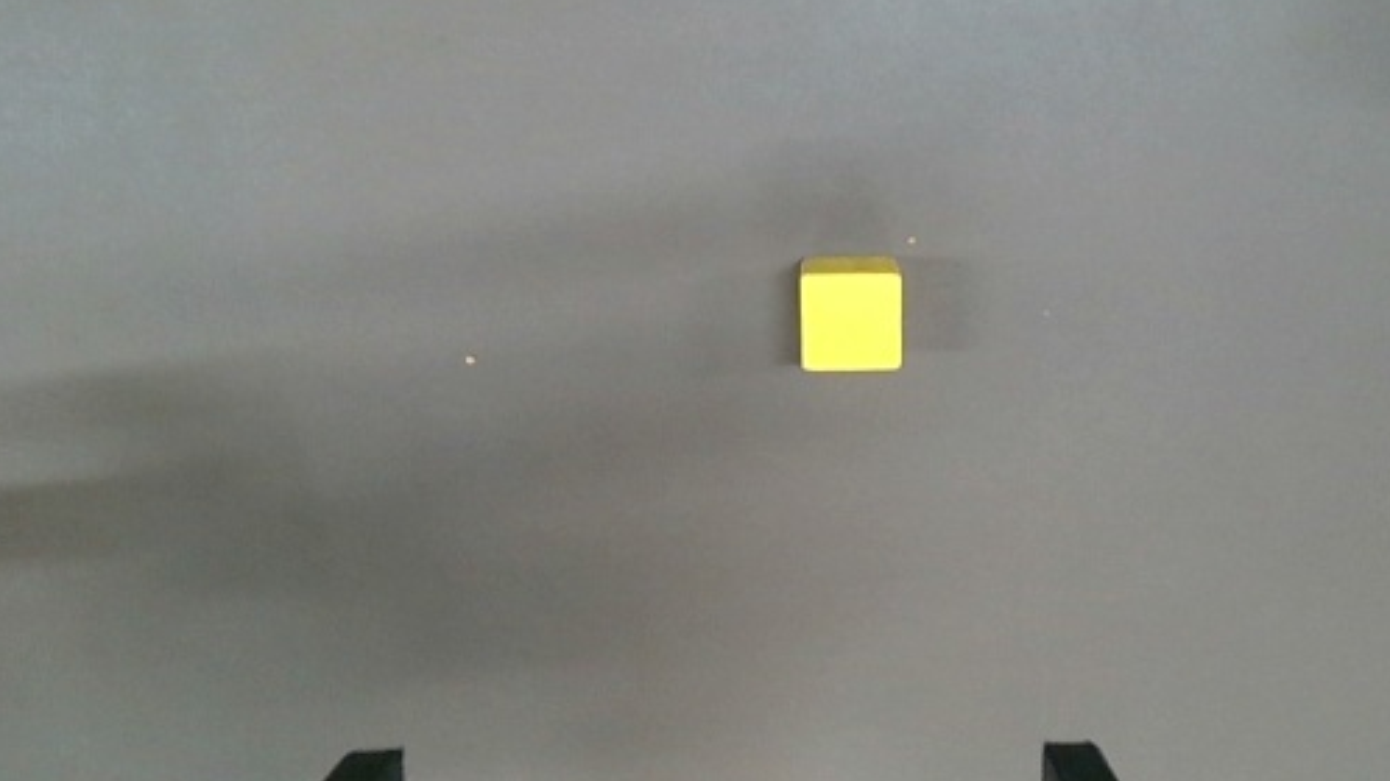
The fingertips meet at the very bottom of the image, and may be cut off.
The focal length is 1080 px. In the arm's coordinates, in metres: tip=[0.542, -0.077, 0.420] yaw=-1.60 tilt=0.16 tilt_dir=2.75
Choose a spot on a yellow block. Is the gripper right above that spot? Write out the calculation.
Yellow block: pixel (849, 297)
Going straight down, the gripper lands at: (808, 292)
Error right in the image ≈ 0.020 m
Error up in the image ≈ -0.002 m
Image right, in the arm's axes = (cos(yaw), sin(yaw)) = (cos(-1.60), sin(-1.60)) = (-0.029, -1.000)
Image up, in the arm's axes = (-sin(yaw), cos(yaw)) = (1.000, -0.029)
Move = error right × image right + error up × image up = 0.020 × (-0.029, -1.000) + (-0.002) × (1.000, -0.029) = (-0.003, -0.020) m
Goal = tip + move = (0.542, -0.077) + (-0.003, -0.020) = (0.539, -0.097) m
Distance to move = √((-0.003)² + (-0.020)²) = 0.02022 m
Lined up (within 0.02 m)? 0.02022 ≥ 0.02, so no
